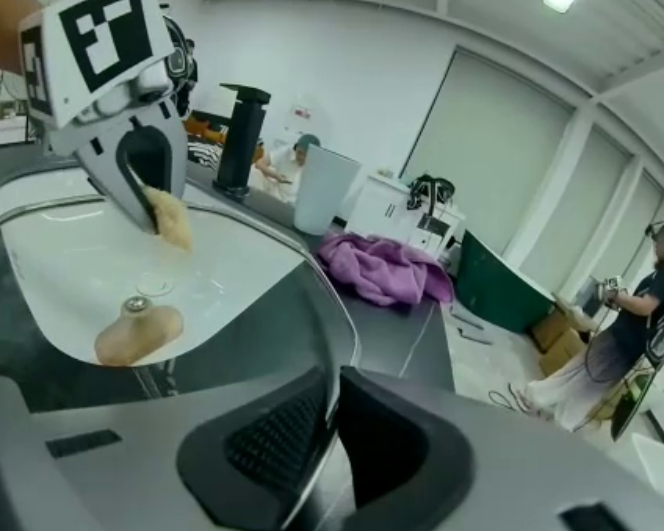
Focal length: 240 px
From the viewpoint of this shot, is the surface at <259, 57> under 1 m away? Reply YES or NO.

NO

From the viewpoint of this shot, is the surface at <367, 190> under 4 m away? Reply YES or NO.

YES

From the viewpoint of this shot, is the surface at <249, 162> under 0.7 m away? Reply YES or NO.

YES

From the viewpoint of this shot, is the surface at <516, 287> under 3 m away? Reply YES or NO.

YES

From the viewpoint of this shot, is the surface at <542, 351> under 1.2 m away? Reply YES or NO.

NO

